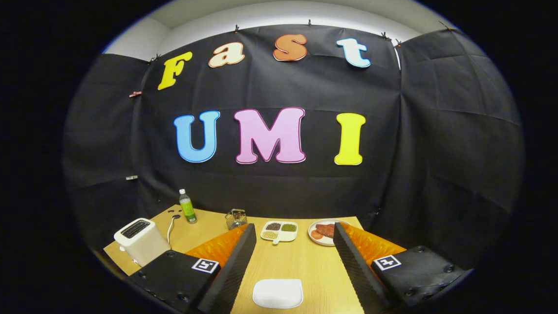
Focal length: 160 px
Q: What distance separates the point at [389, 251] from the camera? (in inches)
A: 2.7 in
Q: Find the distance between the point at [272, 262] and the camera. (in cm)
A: 44.8 cm
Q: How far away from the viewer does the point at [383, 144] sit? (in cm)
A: 77.0 cm
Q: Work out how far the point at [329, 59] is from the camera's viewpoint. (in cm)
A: 71.7 cm
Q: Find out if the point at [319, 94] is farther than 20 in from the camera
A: Yes
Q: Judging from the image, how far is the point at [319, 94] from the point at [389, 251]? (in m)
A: 0.830 m
